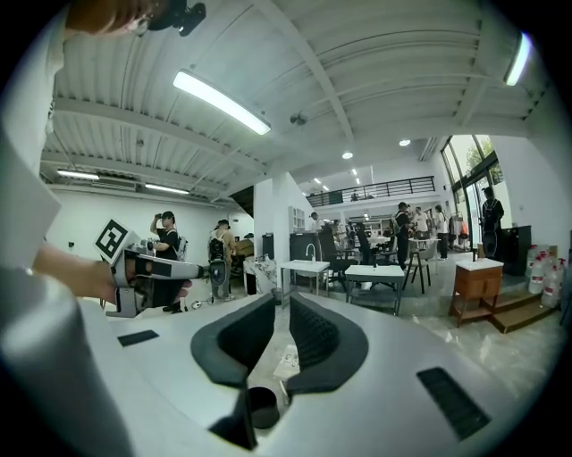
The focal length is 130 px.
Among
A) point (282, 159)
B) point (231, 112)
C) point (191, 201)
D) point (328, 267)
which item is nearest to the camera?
point (231, 112)

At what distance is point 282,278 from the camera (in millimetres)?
2250

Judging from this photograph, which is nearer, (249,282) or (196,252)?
(249,282)

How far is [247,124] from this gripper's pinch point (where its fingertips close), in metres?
1.894

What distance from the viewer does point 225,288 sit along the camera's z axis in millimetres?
2681

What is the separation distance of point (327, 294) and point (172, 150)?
13.142ft

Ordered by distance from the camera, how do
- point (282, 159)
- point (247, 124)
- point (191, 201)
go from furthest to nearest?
point (191, 201), point (282, 159), point (247, 124)

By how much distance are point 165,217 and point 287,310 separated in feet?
8.166

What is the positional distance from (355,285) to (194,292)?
140.47 inches

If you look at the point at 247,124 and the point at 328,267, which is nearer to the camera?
the point at 247,124

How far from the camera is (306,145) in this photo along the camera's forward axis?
2.339 m

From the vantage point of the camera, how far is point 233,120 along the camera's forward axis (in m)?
1.660

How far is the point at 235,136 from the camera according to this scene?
200.1 cm

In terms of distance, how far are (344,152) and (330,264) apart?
205.0 cm

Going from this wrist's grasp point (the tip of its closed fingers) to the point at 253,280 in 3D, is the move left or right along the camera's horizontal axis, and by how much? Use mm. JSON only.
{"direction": "left", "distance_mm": 546}

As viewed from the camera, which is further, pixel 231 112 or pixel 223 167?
pixel 223 167

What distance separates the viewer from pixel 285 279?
262.0cm

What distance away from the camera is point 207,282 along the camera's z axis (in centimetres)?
353.8

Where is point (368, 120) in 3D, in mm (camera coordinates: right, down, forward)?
(1335, -1648, 1575)

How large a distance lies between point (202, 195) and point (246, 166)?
2.964 m

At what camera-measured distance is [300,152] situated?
252.7cm

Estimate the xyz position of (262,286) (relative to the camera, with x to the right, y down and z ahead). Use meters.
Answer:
(-0.376, 1.108, 2.336)

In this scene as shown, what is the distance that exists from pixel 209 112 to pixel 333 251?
3.105m

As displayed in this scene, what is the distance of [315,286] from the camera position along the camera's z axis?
91.54 inches

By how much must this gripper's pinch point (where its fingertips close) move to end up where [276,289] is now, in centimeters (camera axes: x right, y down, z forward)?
(-11.7, 119.2, 240.9)

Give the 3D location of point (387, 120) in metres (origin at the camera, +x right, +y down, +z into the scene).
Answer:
(1.638, -1.673, 1.467)

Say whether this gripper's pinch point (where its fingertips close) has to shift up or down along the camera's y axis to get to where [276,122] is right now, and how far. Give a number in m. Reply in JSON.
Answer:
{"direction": "up", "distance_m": 1.648}
